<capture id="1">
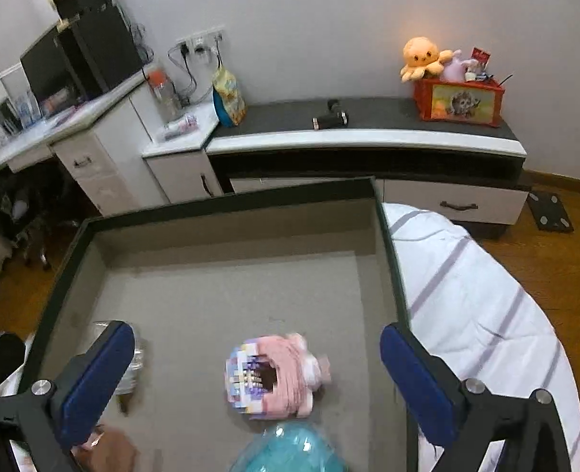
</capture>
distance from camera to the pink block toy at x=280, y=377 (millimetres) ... 156
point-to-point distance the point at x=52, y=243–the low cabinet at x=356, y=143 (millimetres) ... 1981
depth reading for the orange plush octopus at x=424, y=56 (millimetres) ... 778
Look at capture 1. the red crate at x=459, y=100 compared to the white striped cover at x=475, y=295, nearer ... white striped cover
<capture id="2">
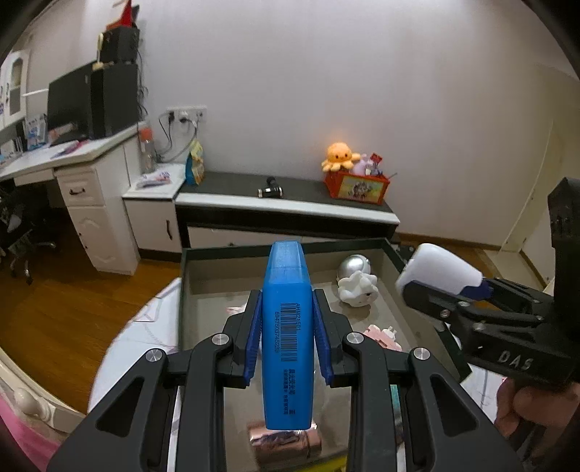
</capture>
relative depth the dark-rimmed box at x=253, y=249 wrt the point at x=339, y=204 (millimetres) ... -879
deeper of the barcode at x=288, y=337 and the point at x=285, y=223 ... point at x=285, y=223
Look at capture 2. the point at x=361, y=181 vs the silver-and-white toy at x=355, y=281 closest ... silver-and-white toy at x=355, y=281
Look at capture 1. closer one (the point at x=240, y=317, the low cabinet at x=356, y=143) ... point at x=240, y=317
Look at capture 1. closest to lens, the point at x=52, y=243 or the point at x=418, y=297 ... point at x=418, y=297
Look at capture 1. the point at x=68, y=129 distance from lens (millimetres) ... 804
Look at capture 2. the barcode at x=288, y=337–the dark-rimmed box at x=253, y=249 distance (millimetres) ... 171
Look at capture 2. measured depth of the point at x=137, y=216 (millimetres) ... 965
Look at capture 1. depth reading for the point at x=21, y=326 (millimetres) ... 1121
